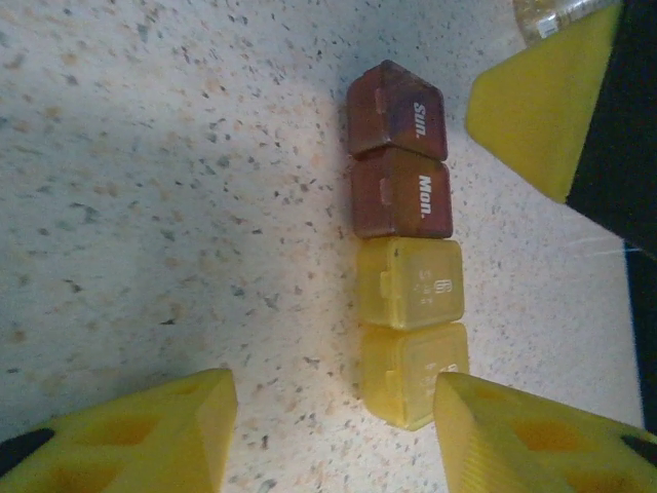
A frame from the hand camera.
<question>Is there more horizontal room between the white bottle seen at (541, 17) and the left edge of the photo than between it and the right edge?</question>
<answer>yes</answer>
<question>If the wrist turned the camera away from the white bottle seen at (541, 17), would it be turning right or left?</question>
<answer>left</answer>
